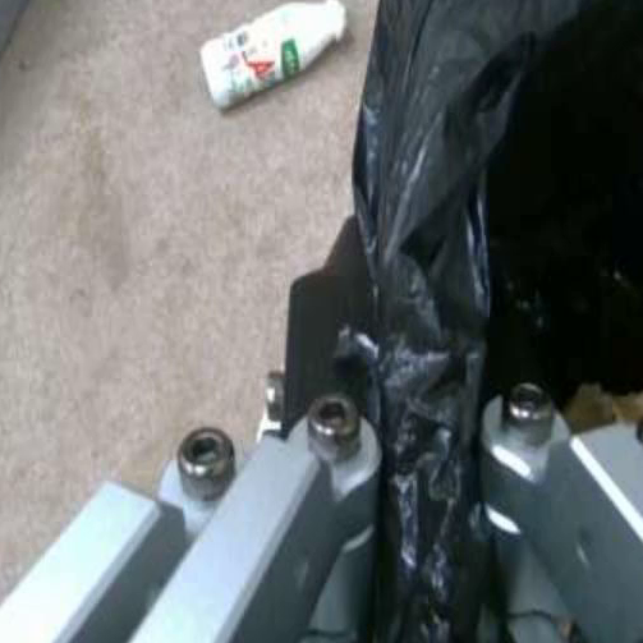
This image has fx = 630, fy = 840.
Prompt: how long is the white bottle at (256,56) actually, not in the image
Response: close to 146mm

